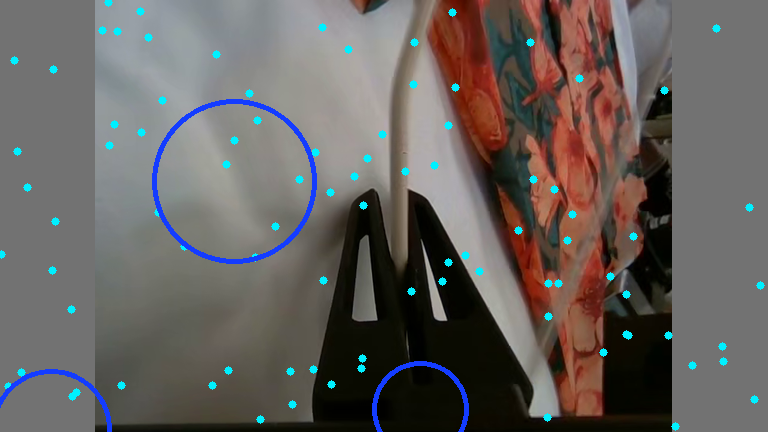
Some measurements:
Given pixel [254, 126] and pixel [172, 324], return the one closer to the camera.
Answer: pixel [172, 324]
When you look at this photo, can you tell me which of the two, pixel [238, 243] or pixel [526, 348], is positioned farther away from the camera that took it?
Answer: pixel [526, 348]
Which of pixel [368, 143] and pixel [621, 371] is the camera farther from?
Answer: pixel [621, 371]
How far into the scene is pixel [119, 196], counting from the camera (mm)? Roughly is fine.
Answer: 68 mm
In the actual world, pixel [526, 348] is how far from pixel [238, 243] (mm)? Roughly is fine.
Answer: 192 mm
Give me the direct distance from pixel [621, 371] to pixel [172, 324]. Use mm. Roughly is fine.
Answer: 488 mm
